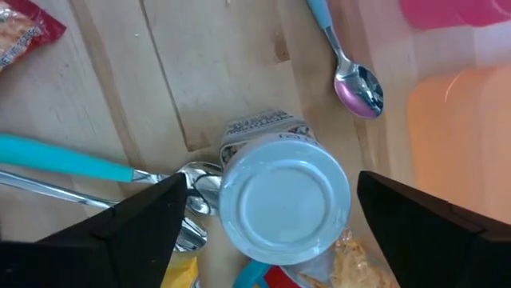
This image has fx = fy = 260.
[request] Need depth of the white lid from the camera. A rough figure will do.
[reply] 3 in
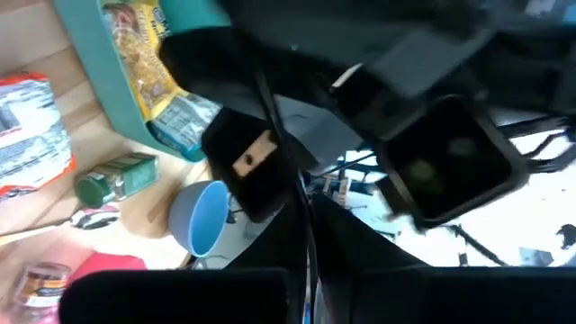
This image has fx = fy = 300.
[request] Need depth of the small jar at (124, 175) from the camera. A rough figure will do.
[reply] 15 in
